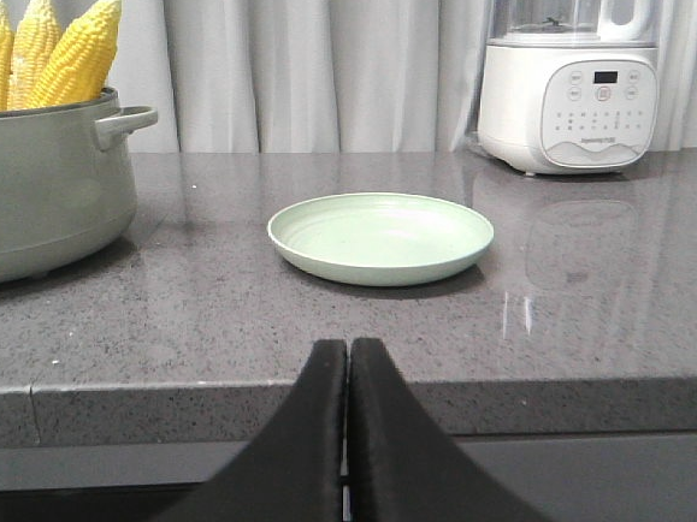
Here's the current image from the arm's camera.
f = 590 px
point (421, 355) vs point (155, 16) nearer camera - point (421, 355)
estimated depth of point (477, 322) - 41.8 cm
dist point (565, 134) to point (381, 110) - 30.4 cm
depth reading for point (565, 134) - 73.2 cm
